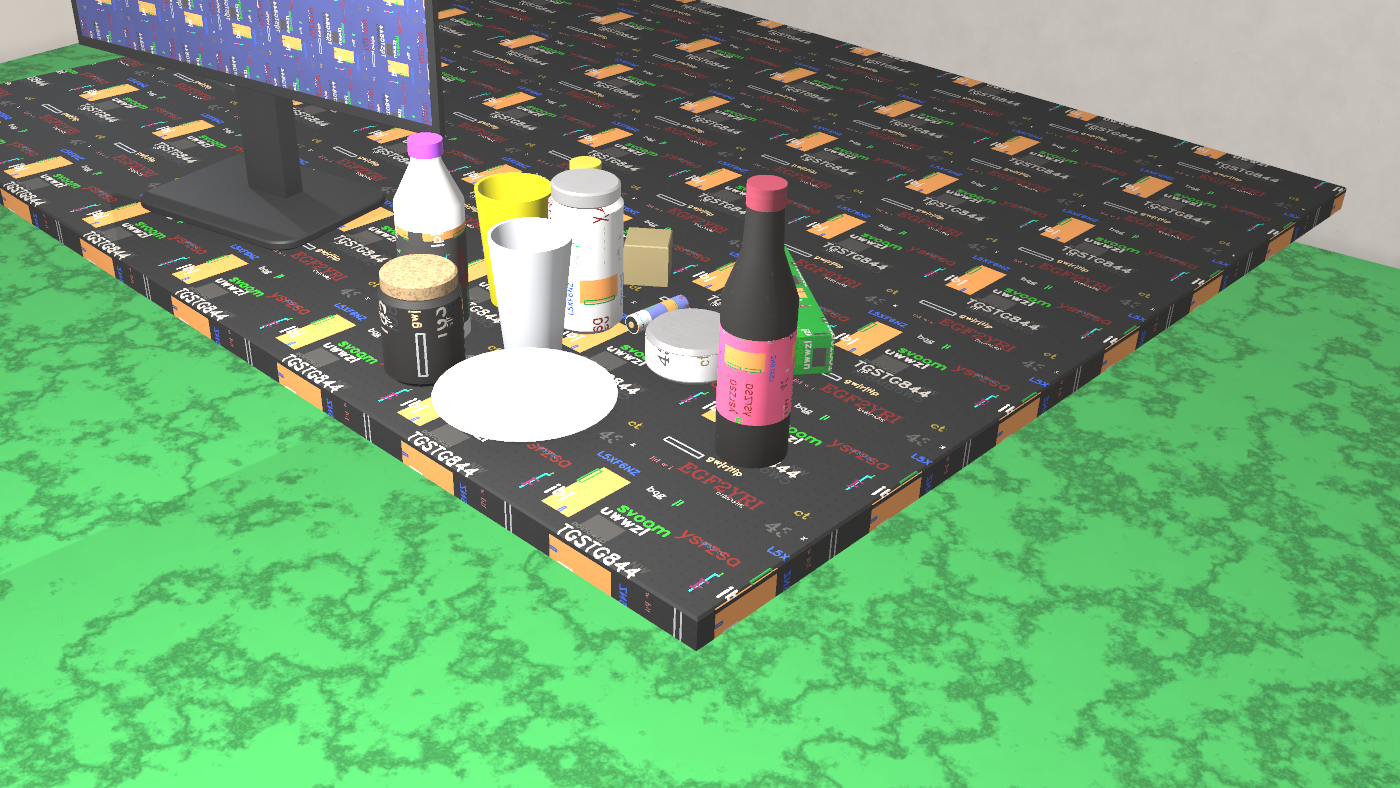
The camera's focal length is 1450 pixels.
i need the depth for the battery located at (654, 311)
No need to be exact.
1.3 m
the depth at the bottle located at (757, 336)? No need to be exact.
1.1 m
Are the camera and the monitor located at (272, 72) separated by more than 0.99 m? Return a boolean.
True
